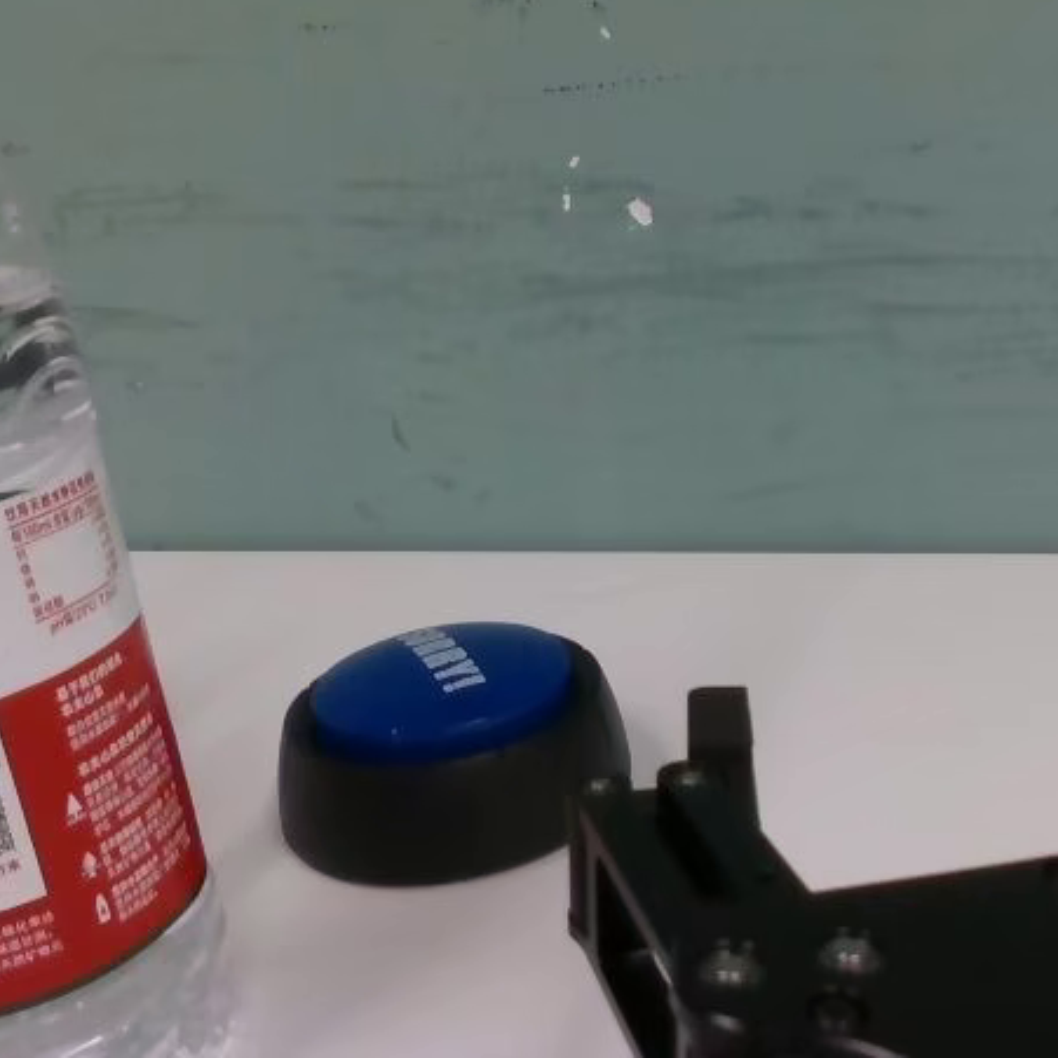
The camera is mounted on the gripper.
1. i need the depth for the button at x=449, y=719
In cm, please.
It's roughly 32.5 cm from the lens.
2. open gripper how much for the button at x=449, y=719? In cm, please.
I'd estimate 8.3 cm.
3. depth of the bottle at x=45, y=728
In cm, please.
22.9 cm or so.
